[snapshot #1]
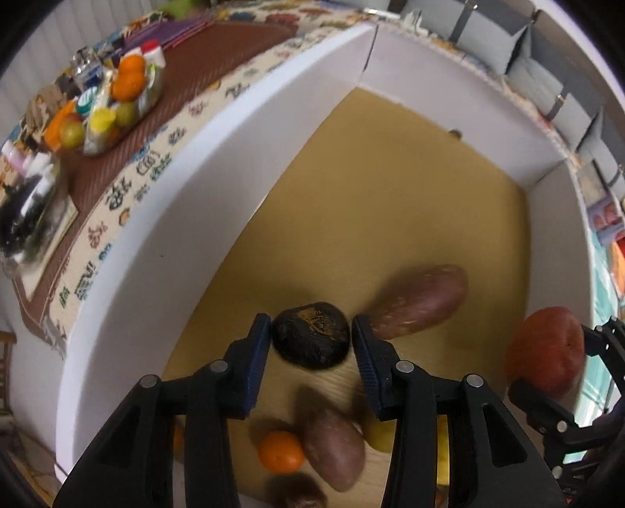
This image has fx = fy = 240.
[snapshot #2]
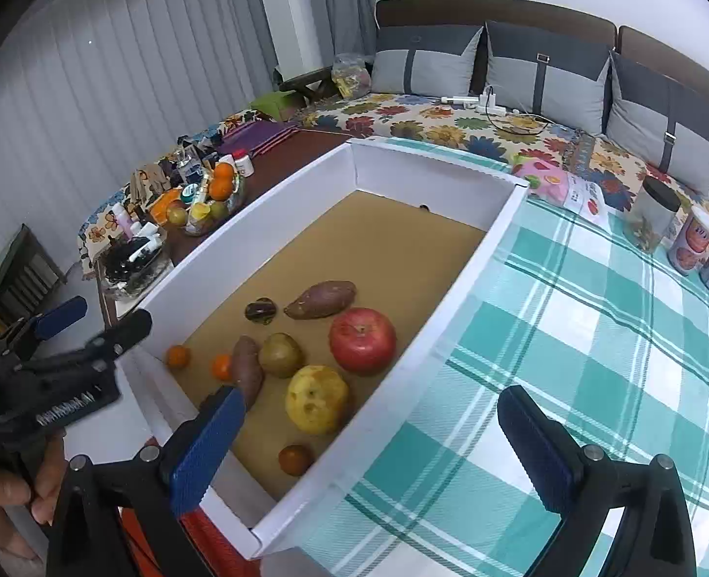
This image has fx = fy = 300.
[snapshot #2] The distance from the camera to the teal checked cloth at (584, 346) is 0.28 m.
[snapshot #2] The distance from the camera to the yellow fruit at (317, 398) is 0.25 m.
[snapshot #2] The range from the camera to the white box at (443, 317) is 0.23 m.
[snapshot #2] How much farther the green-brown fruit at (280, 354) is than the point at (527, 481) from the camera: 0.10 m.
